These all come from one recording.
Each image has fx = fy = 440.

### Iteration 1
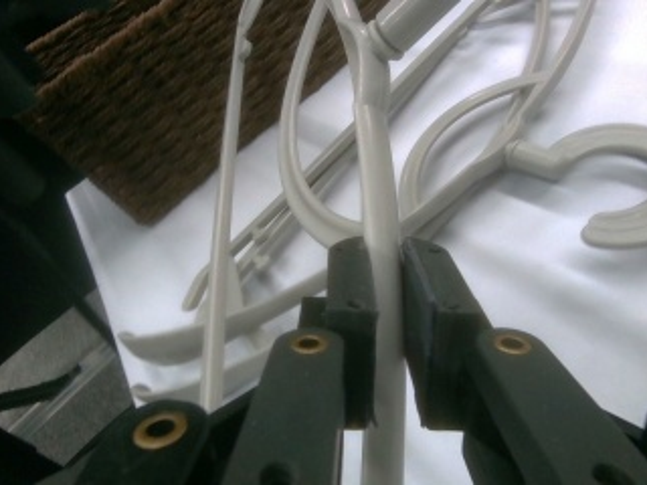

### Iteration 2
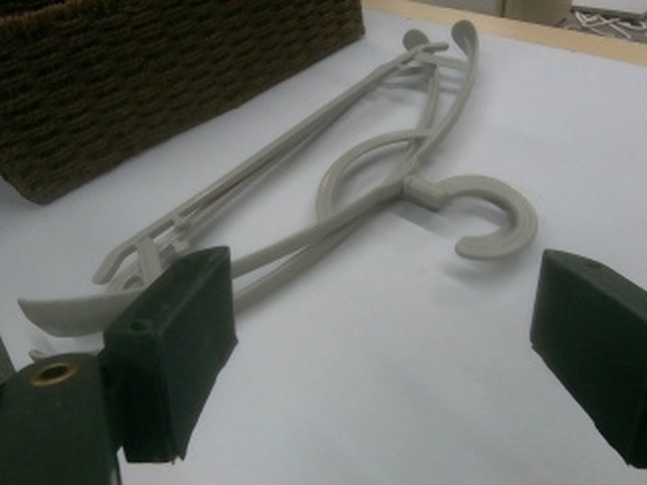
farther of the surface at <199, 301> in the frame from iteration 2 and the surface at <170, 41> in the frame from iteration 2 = surface at <170, 41> in the frame from iteration 2
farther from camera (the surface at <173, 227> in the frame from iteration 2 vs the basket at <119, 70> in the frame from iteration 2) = basket at <119, 70> in the frame from iteration 2
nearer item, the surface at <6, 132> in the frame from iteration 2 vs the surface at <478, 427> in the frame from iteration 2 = surface at <478, 427> in the frame from iteration 2
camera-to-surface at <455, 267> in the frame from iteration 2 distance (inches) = 9.9
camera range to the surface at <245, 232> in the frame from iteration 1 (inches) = 10.7
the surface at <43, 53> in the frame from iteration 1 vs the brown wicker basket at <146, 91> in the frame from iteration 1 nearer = brown wicker basket at <146, 91> in the frame from iteration 1
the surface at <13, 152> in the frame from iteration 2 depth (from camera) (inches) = 13.0
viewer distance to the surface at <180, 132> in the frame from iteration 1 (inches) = 13.9
